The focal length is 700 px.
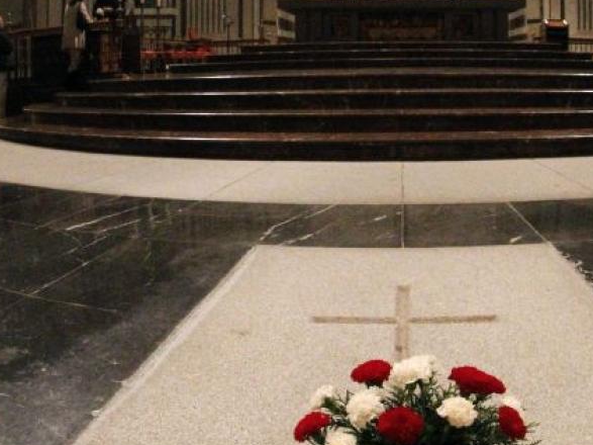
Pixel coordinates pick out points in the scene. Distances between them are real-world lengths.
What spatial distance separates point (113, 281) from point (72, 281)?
0.19 meters

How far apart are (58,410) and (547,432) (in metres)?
1.35

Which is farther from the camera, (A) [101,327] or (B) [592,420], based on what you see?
(A) [101,327]

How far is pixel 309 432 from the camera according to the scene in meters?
1.44

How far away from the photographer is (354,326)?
2471 mm

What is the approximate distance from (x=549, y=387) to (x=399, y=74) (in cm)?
730

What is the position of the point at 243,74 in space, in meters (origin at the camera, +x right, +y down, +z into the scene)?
(-0.66, -1.97, 9.89)

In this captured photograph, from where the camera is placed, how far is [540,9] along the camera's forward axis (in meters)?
19.8

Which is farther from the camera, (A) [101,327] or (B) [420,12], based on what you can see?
(B) [420,12]

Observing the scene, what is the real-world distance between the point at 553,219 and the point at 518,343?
77.7 inches

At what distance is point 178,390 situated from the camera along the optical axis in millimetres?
2077

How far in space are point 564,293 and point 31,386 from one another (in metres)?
1.94

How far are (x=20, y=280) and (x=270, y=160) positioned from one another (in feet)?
13.1

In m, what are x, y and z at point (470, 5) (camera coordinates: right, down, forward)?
(3.36, -4.16, 13.49)

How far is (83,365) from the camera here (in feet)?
7.76

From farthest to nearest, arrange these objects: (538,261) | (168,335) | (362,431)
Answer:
(538,261)
(168,335)
(362,431)

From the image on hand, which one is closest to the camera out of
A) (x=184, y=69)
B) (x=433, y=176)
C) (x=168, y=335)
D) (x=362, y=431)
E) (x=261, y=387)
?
(x=362, y=431)

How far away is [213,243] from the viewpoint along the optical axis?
385 cm

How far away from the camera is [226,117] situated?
8.16m

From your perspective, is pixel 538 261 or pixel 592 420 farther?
pixel 538 261

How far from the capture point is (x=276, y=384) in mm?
2063

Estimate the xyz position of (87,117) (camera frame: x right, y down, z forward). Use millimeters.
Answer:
(-2497, -1253, 9271)

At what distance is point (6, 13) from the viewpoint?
21.2 m
